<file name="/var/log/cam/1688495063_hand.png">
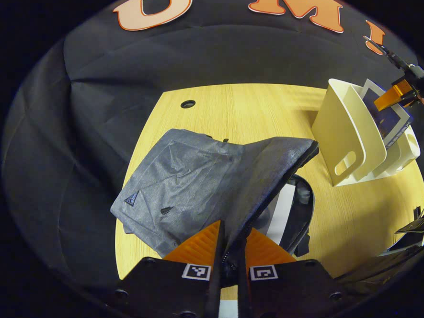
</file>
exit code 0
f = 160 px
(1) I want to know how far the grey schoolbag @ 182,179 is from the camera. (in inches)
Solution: 12.5 inches
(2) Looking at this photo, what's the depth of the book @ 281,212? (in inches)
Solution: 9.9 inches
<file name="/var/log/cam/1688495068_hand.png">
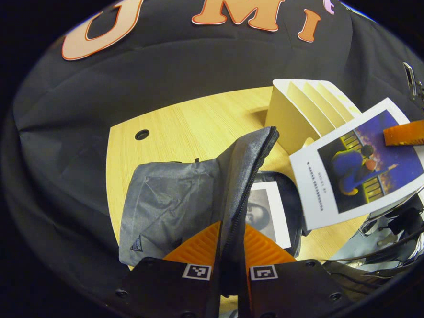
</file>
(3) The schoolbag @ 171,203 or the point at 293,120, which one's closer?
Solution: The schoolbag @ 171,203
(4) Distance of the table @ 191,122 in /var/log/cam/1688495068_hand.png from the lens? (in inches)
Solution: 20.8 inches
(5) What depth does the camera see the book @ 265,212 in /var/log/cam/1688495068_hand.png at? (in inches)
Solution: 11.5 inches
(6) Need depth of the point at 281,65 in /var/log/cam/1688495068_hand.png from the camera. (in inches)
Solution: 21.5 inches
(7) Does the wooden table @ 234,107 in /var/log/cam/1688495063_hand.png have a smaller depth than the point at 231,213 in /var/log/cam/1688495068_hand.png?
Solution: Nope
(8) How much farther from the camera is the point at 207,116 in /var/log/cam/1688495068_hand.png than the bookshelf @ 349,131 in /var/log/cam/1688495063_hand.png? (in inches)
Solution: 13.0 inches
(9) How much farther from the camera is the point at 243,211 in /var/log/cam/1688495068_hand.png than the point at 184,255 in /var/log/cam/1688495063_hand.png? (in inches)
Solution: 1.7 inches
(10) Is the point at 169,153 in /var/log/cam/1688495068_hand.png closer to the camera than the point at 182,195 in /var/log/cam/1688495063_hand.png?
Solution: Nope
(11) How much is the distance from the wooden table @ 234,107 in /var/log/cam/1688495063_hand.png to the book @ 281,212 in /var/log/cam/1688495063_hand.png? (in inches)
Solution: 15.5 inches
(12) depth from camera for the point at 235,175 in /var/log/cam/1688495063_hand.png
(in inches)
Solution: 12.0 inches
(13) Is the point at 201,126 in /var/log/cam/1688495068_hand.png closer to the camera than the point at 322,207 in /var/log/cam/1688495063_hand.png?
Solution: Nope
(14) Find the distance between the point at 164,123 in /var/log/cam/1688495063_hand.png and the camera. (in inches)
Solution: 19.3 inches
